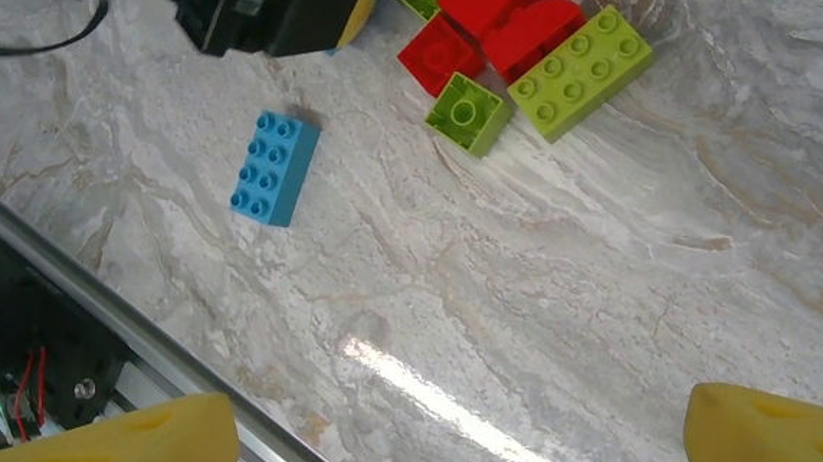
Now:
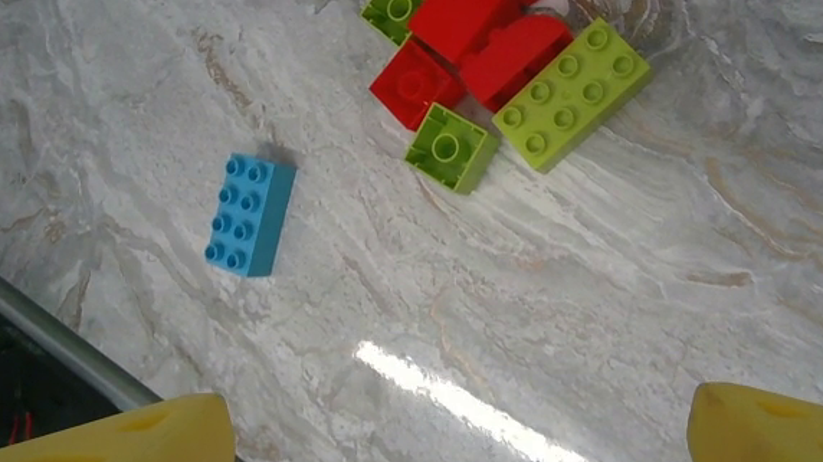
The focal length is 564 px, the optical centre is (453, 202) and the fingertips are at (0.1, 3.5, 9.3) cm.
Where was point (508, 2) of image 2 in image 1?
out of view
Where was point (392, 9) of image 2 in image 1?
out of view
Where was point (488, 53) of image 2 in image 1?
[508, 30]
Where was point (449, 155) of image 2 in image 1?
[466, 119]
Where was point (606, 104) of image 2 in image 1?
[611, 80]
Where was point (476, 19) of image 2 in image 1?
out of view
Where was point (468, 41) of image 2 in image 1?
[491, 17]
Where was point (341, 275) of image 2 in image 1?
[356, 229]
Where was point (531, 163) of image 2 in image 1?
[540, 130]
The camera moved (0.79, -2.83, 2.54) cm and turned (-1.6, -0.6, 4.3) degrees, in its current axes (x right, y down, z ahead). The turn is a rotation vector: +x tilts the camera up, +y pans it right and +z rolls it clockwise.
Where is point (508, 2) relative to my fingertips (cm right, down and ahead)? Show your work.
Same point in image 1: out of view, so can't triangulate
Depth by eye ≈ 24.7 cm
Right of the camera = (x − centre x) × depth / focal length = (508 − 453) × 24.7 / 564 = 2.4 cm
Down from the camera = (y − centre y) × depth / focal length = (2 − 202) × 24.7 / 564 = -8.8 cm
From the fingertips = (right, down, depth) − fingertips = (2.4, -8.8, 24.7) − (0.1, 3.5, 9.3) = (2.3, -12.3, 15.4) cm
Between the fingers? no
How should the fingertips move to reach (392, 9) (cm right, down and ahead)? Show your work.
Same point in image 1: out of view, so can't triangulate
Depth by eye ≈ 27.5 cm
Right of the camera = (x − centre x) × depth / focal length = (392 − 453) × 27.5 / 564 = -3.0 cm
Down from the camera = (y − centre y) × depth / focal length = (9 − 202) × 27.5 / 564 = -9.4 cm
From the fingertips = (right, down, depth) − fingertips = (-3.0, -9.4, 27.5) − (0.1, 3.5, 9.3) = (-3.1, -12.9, 18.2) cm
Between the fingers? no
